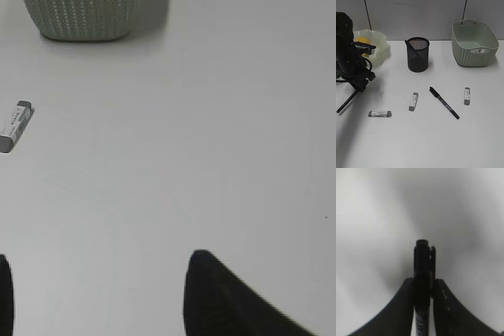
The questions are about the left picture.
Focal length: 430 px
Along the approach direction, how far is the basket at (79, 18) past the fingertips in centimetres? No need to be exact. 43 cm.
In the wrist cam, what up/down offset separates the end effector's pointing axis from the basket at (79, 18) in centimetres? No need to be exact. Up by 5 cm.
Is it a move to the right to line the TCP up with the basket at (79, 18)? No.
